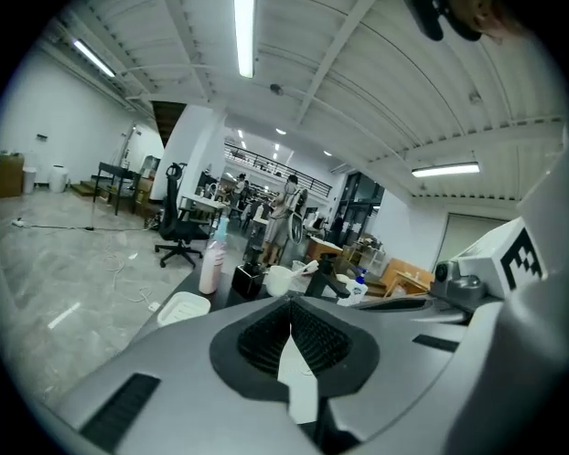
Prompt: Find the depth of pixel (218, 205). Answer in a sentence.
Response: I'd say 232 cm.

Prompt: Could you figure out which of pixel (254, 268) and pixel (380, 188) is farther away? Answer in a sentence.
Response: I think pixel (380, 188).

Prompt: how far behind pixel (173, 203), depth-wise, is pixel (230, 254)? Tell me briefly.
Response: By about 115 cm.

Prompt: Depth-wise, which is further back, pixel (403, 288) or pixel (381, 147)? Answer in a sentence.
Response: I think pixel (403, 288).

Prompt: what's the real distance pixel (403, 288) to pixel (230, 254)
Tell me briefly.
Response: Estimated: 389 cm.

